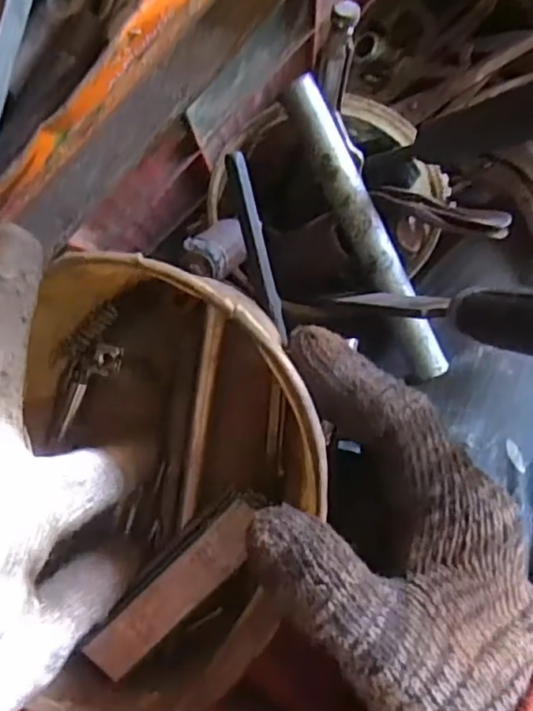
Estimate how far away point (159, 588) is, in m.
0.264
